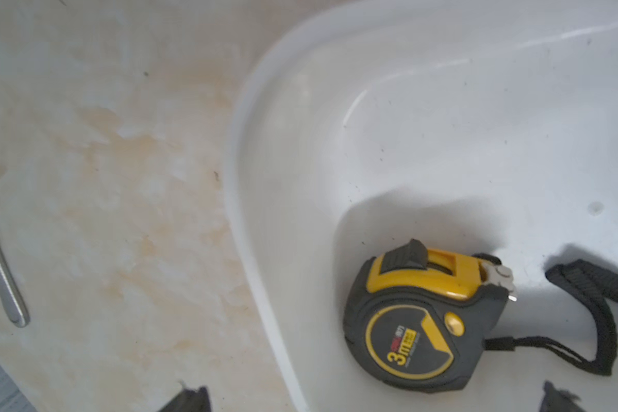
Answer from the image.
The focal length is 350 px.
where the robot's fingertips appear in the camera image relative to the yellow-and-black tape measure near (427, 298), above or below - Below.
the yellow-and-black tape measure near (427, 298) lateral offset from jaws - Right: 27 millimetres.
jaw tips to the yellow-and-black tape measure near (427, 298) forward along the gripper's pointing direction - 43 millimetres.
